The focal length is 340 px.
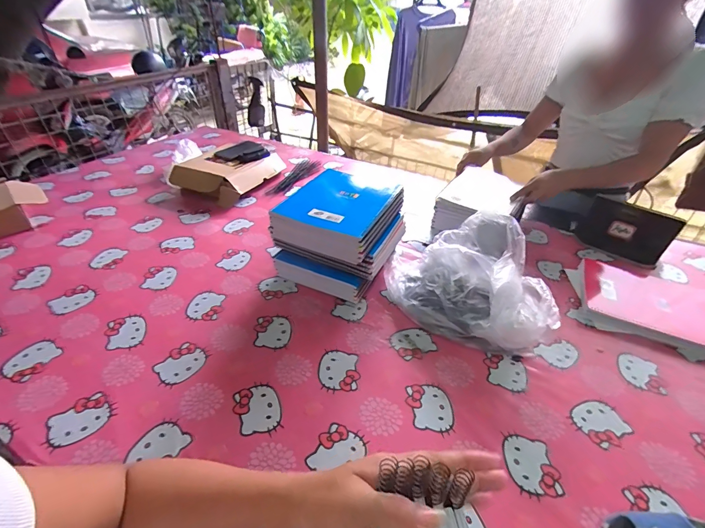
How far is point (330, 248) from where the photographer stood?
67.8cm

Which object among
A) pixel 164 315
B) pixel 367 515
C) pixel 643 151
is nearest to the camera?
pixel 367 515

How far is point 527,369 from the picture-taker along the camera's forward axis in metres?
0.629

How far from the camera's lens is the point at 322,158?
140.1cm

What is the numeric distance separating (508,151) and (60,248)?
1.386 m

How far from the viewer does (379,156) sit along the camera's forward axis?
2.247 metres

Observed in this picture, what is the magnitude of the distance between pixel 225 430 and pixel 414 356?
13.46 inches

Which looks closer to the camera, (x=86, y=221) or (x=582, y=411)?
(x=582, y=411)

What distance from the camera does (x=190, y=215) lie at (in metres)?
1.005

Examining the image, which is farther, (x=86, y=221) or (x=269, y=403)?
(x=86, y=221)

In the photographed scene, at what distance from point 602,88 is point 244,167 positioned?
3.729ft

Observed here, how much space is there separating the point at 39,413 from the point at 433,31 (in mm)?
2375

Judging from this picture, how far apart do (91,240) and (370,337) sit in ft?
2.551

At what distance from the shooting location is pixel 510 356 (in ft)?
2.124

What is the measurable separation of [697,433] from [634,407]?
8.6cm

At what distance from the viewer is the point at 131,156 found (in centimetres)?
131.0

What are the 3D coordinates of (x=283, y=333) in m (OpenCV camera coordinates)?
(-0.135, 0.136, 0.671)

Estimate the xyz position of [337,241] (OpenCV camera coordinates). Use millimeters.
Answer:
(-28, -43, 659)

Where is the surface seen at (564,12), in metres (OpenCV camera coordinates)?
(0.869, -1.031, 1.402)

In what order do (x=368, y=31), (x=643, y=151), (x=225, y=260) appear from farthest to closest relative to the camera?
1. (x=368, y=31)
2. (x=643, y=151)
3. (x=225, y=260)

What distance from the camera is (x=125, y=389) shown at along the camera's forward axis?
0.563 metres

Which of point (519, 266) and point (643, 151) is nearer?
point (519, 266)

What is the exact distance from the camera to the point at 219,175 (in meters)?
1.041
